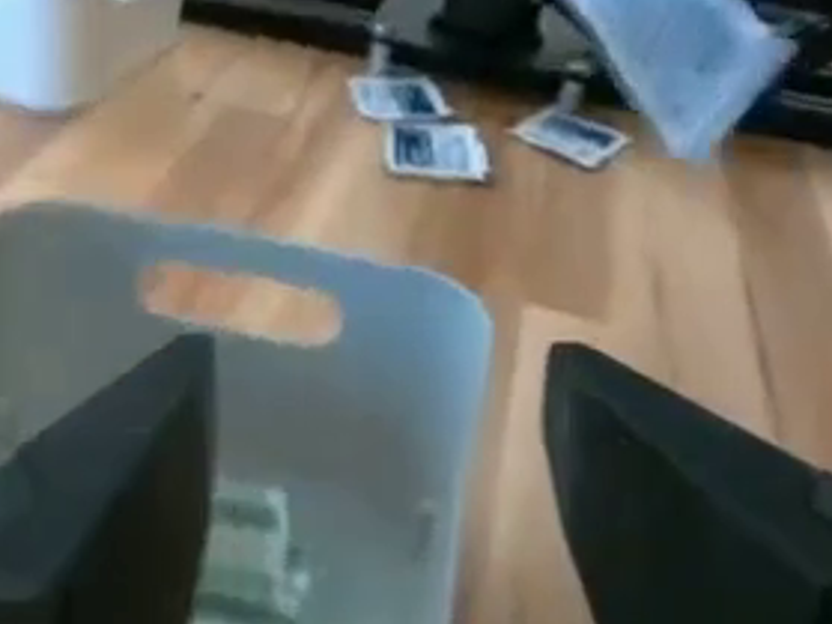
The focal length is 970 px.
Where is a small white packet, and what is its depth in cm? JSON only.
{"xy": [553, 129], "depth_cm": 51.3}
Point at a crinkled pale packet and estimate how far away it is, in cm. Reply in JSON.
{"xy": [684, 40], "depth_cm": 18.8}
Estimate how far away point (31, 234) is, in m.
0.262
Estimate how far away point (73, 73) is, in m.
0.472
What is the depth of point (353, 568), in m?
0.267
